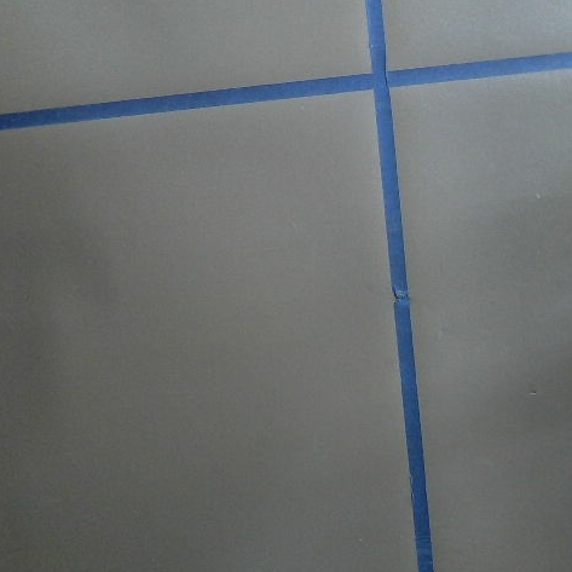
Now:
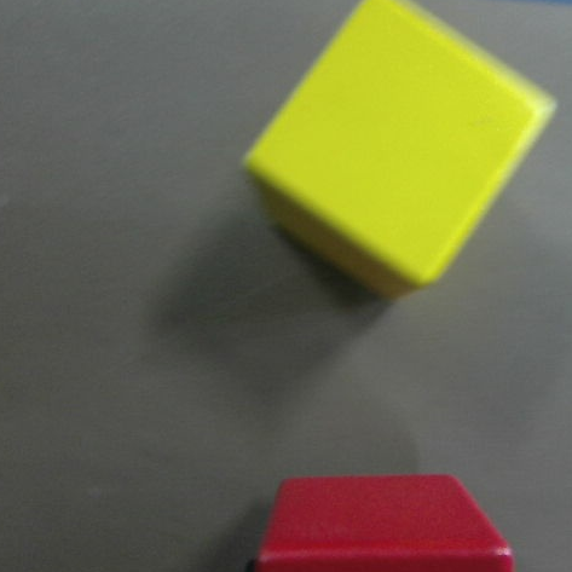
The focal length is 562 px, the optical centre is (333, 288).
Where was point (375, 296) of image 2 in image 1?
out of view
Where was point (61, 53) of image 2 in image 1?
[552, 117]
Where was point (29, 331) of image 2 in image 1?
[563, 255]
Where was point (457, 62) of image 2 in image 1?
out of view
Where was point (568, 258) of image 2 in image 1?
out of view
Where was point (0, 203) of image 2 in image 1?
[537, 197]
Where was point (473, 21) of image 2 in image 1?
out of view
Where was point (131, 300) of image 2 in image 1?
out of view
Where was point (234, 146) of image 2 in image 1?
out of view
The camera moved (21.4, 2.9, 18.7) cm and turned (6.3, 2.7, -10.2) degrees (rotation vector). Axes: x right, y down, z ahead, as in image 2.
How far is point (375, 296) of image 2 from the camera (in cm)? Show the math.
In image 1: out of view, so can't triangulate
Depth ≈ 16.8 cm
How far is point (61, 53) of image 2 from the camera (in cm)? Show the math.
In image 1: (552, 117)
Lens distortion: small
Corrected for the turn = (552, 117) rotated by (-6.3, -2.7, 10.2) degrees = (538, 222)
Shift in x = 538 − 61 = 477 px
Pixels from centre = 538 − 333 = 205 px
Depth = (focal length × move right − pixels from centre × move ahead) ÷ shift = (562 × 21.4 − 205 × 18.7) ÷ 477 = (12026.8 − 3833.5) ÷ 477 = 8193.3 ÷ 477 = 17.2 cm
